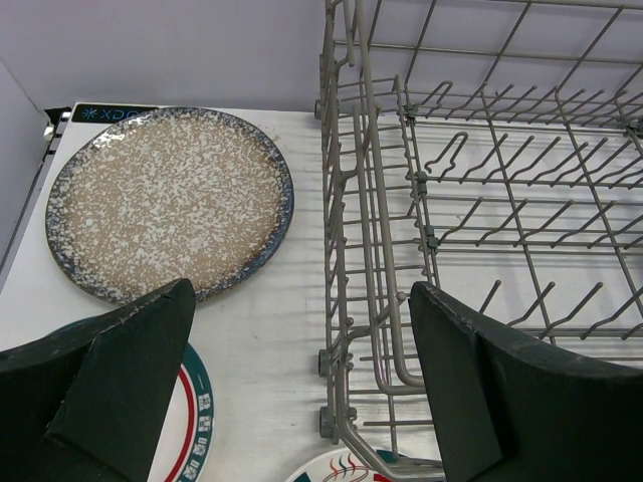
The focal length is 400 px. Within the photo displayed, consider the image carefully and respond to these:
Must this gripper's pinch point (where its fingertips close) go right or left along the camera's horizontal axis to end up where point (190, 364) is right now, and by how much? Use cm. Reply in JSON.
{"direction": "left", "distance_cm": 10.9}

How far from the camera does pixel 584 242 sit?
46.7cm

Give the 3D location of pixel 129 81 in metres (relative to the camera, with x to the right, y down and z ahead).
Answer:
(-0.241, -0.213, 0.510)

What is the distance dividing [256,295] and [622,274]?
1.397ft

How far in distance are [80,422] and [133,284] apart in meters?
0.355

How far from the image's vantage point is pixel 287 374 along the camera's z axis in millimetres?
384

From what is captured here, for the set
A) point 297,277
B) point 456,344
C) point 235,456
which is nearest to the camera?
point 456,344

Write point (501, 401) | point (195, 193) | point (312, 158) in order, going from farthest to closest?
point (312, 158) > point (195, 193) > point (501, 401)

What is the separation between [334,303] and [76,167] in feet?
1.119

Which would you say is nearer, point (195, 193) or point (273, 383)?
point (273, 383)

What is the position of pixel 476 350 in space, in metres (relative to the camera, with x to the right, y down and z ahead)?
(0.036, 0.024, 0.088)

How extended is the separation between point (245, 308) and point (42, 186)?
29.3 cm

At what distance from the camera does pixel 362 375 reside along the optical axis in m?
0.385

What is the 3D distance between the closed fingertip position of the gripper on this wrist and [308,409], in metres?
0.261

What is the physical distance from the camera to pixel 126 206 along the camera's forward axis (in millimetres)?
451

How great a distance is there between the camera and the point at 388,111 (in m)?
0.534

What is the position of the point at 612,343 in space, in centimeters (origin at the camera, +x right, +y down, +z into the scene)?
(31.8, 10.6, 41.5)

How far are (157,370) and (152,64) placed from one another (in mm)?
480

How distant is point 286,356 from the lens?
15.44 inches

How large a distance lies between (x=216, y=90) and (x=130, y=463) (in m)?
0.509

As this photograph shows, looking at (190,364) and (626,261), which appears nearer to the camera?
(190,364)

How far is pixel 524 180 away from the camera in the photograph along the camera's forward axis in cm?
50.3

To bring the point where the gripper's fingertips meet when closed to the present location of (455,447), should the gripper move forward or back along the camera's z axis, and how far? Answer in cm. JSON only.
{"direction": "back", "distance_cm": 4.8}

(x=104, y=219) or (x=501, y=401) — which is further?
(x=104, y=219)

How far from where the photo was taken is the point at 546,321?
0.419 m

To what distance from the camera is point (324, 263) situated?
44.3cm

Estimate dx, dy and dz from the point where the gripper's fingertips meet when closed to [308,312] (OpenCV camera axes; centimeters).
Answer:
(0.0, 5.5, 26.5)
